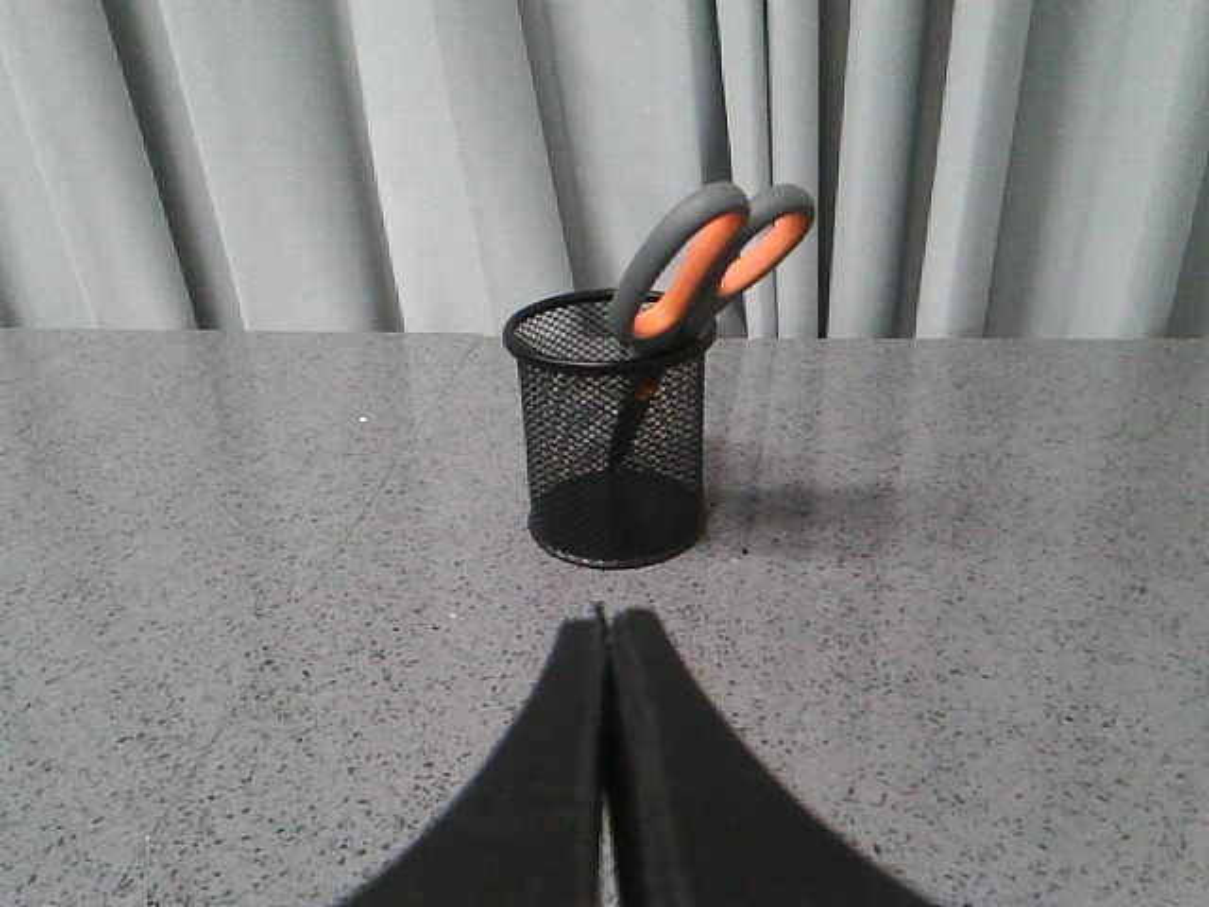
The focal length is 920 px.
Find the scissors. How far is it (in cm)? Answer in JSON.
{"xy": [715, 218], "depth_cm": 28.6}
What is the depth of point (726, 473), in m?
0.462
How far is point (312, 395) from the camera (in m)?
0.565
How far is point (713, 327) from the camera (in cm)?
37.8
